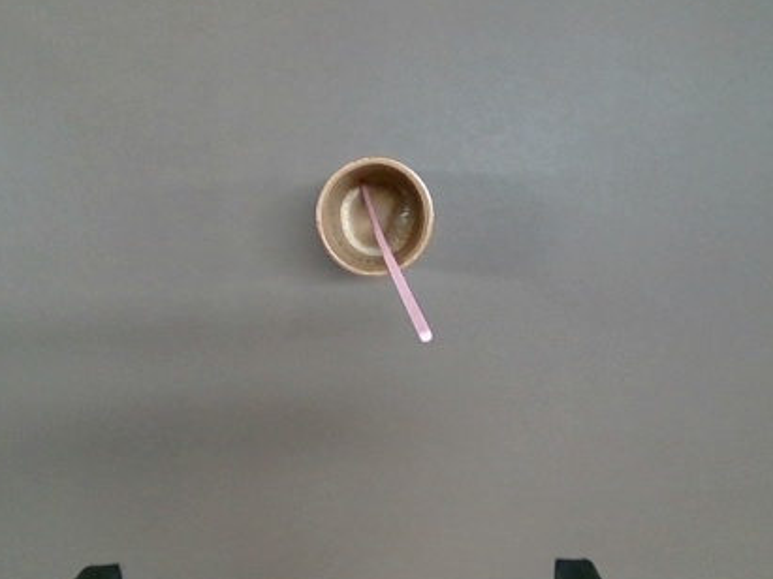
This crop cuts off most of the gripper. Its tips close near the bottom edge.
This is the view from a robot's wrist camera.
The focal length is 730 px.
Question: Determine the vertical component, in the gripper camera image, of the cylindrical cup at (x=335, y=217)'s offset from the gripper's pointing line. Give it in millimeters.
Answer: Around 84 mm up, I think.

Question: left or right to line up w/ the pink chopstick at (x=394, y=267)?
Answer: right

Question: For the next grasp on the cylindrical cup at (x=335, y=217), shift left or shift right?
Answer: Left, I think.

